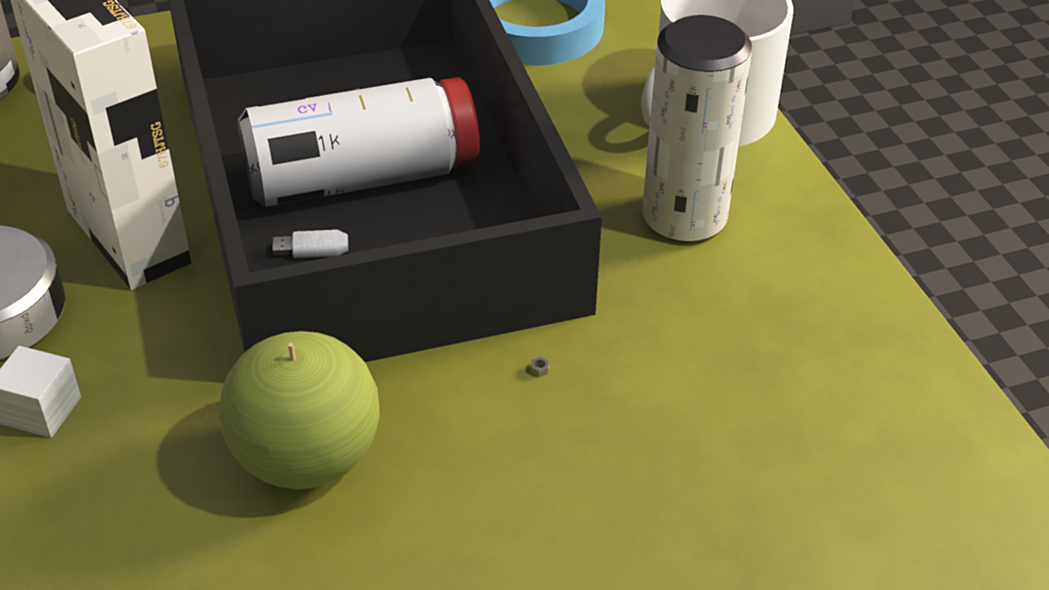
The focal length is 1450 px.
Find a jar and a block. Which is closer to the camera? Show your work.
Jar: pixel (358, 139), depth ≈ 87.2 cm
Block: pixel (37, 391), depth ≈ 75.1 cm
Compare the depths: 75.1 < 87.2
Closer to the camera: block
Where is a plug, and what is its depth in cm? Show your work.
Pixel: (311, 244)
Edges: (273, 246), (347, 242)
Size in pixels = √((347 - 273)² + (246 - 242)²) = 74 px
Physical size ≈ 4.5 cm
Distance = focal length · physical size / size in pixels = 1450 · 4.5 / 74 = 88.2 cm
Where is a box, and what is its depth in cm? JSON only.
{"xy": [106, 131], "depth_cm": 77.5}
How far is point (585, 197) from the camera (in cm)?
80.1
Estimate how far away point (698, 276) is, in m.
0.865
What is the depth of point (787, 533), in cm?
72.9
